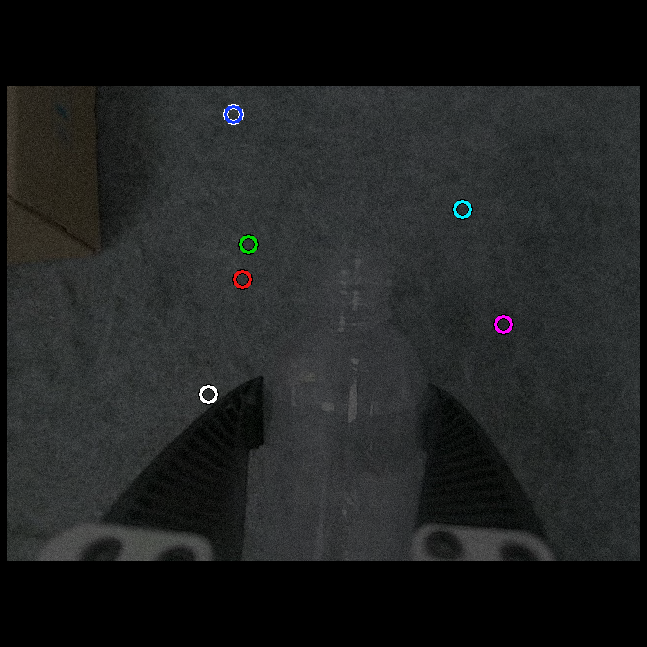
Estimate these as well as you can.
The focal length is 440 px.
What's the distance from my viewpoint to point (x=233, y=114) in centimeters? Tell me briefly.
19.7 cm from the camera.
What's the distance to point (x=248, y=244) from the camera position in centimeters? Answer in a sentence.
It's 18.7 cm away.
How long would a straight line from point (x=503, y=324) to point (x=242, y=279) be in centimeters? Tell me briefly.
Roughly 10.8 cm in a straight line.
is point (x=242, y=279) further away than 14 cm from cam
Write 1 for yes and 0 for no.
1
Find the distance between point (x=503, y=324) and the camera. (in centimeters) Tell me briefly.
Somewhere near 18.1 cm.
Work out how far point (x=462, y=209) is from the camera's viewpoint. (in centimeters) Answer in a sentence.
It's about 18.8 cm away.
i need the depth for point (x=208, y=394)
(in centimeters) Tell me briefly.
17.9 cm, roughly.
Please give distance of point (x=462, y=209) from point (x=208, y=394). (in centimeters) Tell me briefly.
Around 13.0 cm, point to point.
